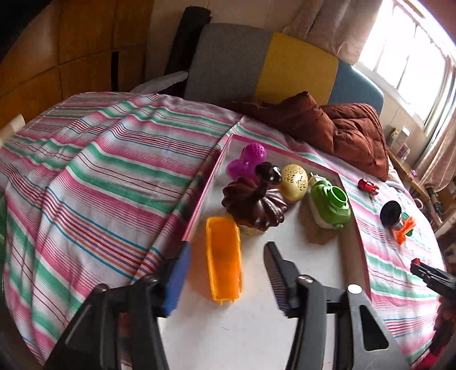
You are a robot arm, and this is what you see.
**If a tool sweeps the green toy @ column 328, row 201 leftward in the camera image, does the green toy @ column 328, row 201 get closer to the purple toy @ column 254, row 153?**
yes

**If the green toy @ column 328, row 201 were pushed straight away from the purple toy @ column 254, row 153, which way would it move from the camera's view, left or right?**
right

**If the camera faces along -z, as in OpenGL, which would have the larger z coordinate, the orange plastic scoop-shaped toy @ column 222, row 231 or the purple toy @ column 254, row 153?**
the orange plastic scoop-shaped toy

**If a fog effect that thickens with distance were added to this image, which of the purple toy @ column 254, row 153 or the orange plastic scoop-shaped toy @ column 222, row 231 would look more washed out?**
the purple toy

